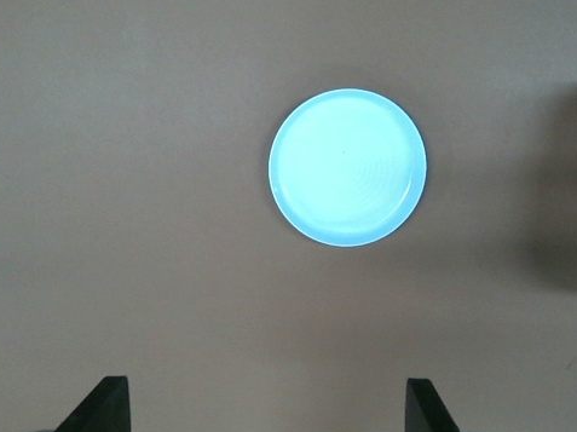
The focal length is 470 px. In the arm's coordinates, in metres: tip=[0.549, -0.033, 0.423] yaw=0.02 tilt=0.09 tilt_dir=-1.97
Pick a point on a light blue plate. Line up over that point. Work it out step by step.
Light blue plate: pixel (347, 161)
Going straight down, the gripper lands at: (300, 221)
Error right in the picture: about 0.057 m
Error up in the picture: about 0.072 m
Picture right, in the arm's axes = (cos(yaw), sin(yaw)) = (cos(0.02), sin(0.02)) = (1.000, 0.020)
Picture up, in the arm's axes = (-sin(yaw), cos(yaw)) = (-0.020, 1.000)
Move = error right * picture right + error up * picture up = 0.057 * (1.000, 0.020) + 0.072 * (-0.020, 1.000) = (0.056, 0.073) m
Target = tip + move = (0.549, -0.033) + (0.056, 0.073) = (0.605, 0.040) m
Distance to move = sqrt(0.056^2 + 0.073^2) = 0.092 m
Lined up before the move (within 0.02 m)? 0.092 >= 0.02, so no
